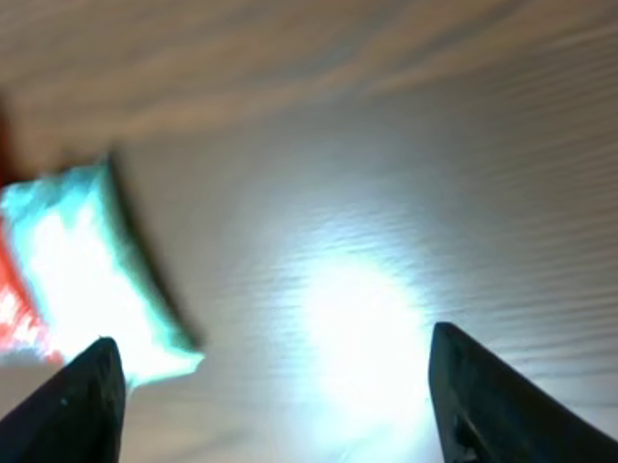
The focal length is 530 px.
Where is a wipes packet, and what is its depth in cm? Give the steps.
Location: (82, 263)
Edge pixels: (39, 308), (144, 257)
Size in pixels = sqrt((144 - 39)^2 + (308 - 257)^2) = 117 px
Physical size: about 6.8 cm
Depth = focal length * physical size / size in pixels = 530 * 6.8 / 117 = 30.8 cm
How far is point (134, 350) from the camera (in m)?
0.30
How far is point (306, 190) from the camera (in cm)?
26.1
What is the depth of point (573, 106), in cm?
21.2
